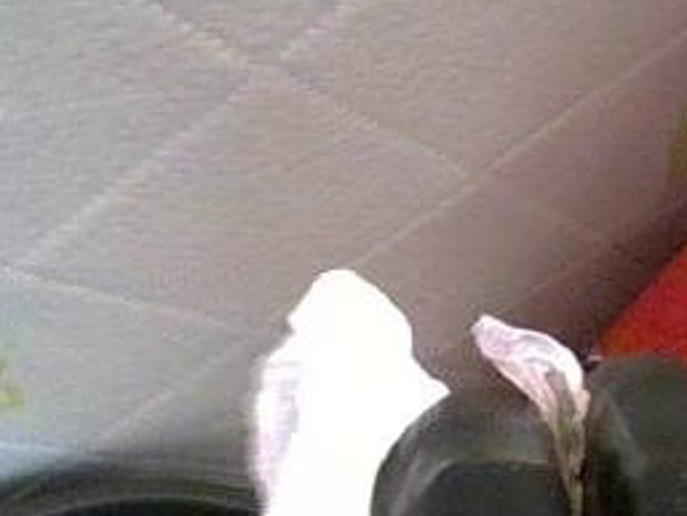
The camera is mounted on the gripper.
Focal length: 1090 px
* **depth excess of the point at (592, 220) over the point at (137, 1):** 179 mm
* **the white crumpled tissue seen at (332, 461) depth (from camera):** 119 mm
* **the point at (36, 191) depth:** 308 mm
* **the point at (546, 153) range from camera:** 382 mm
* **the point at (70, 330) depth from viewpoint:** 382 mm
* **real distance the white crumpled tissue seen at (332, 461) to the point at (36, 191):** 209 mm
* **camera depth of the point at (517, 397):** 89 mm
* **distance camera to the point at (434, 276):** 443 mm
